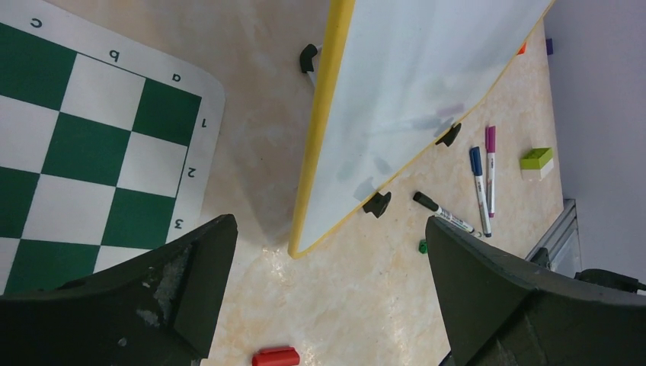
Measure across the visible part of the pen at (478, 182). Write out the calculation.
Real span ≈ 13.9 cm
Endpoints: (473, 147), (486, 236)
Span in pixels = √((486 - 473)² + (236 - 147)²) = 90 px
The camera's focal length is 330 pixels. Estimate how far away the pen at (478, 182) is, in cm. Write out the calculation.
Depth = focal length · real span / span in pixels = 330 · 13.9 / 90 = 51.0 cm
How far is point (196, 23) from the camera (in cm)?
23.6
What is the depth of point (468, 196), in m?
0.477
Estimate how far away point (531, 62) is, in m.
0.616
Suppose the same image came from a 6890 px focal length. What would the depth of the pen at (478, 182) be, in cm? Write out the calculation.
Depth = focal length · real span / span in pixels = 6890 · 13.9 / 90 = 1064.1 cm
